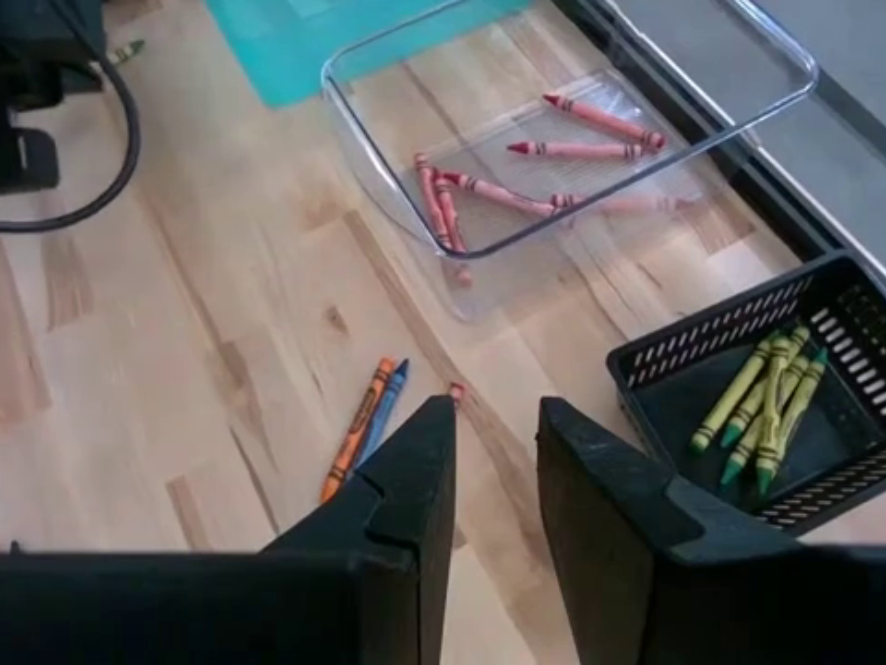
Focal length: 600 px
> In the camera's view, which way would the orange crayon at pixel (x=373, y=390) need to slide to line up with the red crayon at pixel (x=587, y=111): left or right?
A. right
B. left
A
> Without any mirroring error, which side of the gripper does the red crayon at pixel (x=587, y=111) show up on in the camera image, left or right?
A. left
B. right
B
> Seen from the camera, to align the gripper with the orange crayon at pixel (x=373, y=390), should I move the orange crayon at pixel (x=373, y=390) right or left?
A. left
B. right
B
